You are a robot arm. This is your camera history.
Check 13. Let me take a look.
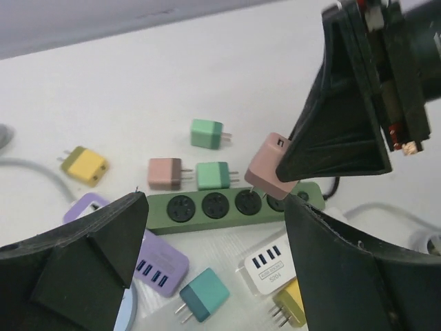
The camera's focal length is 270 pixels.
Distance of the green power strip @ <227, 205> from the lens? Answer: around 35.6 centimetres
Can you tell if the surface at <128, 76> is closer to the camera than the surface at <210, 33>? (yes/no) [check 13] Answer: yes
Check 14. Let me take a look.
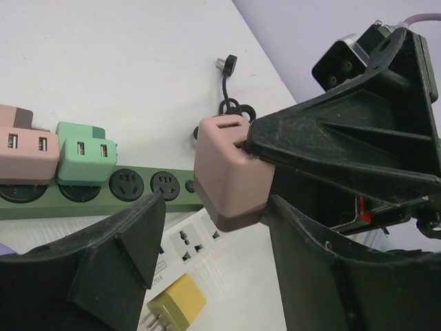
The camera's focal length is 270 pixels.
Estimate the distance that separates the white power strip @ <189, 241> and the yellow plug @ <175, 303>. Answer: around 6.3 centimetres
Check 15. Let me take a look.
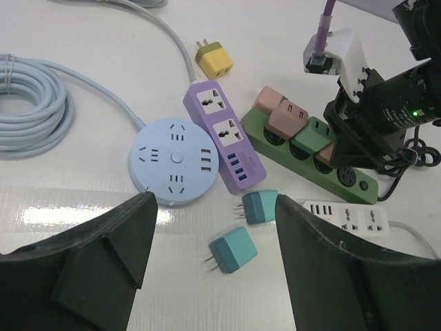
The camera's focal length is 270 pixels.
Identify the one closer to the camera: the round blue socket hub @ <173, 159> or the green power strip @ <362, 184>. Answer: the round blue socket hub
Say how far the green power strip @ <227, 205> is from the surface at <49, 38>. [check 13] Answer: around 47.4 centimetres
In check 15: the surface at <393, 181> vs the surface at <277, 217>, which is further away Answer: the surface at <393, 181>
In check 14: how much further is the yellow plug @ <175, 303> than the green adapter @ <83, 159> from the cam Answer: around 4.8 centimetres
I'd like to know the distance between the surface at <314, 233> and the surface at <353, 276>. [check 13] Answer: around 3.0 centimetres
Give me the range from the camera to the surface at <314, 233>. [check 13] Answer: around 9.7 centimetres
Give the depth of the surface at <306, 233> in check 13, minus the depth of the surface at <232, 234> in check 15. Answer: -22.2 centimetres
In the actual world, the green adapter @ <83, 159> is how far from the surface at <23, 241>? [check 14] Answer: around 9.5 centimetres
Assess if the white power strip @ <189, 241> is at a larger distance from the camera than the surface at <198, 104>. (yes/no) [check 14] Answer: no
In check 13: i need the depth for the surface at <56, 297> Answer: around 7.1 centimetres
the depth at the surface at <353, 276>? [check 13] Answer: around 6.8 centimetres
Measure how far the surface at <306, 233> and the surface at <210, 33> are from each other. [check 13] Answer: around 56.4 centimetres
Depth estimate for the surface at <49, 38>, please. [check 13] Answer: around 50.8 centimetres
